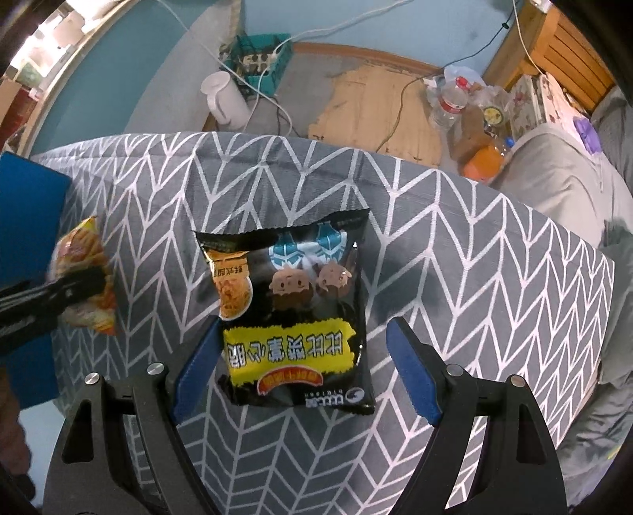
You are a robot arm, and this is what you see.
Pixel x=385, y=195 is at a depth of 13.1 cm.
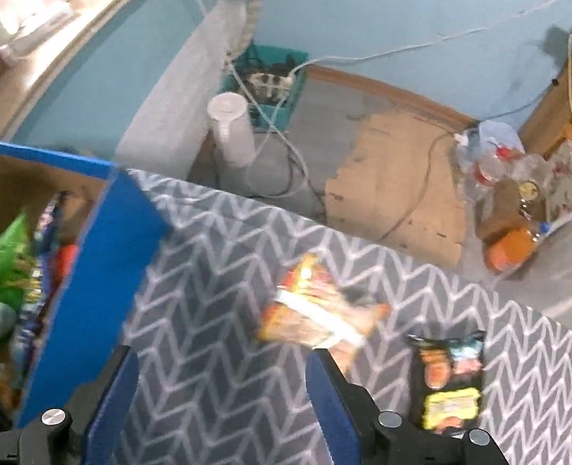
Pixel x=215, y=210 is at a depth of 31.1 cm.
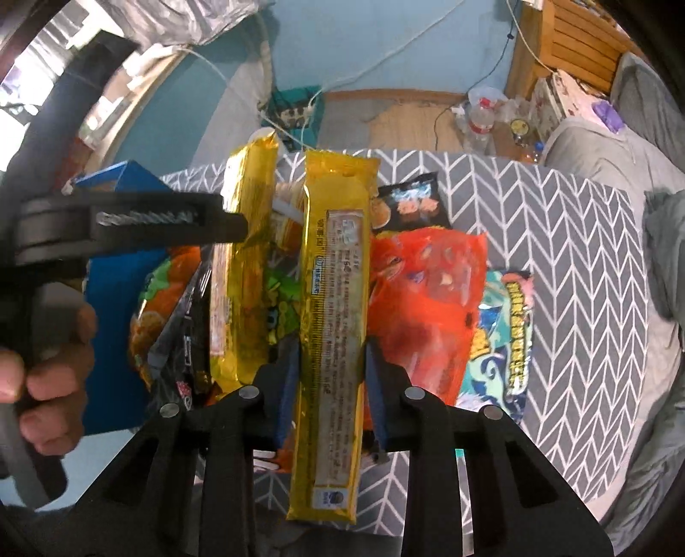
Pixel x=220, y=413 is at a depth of 6.5 cm.
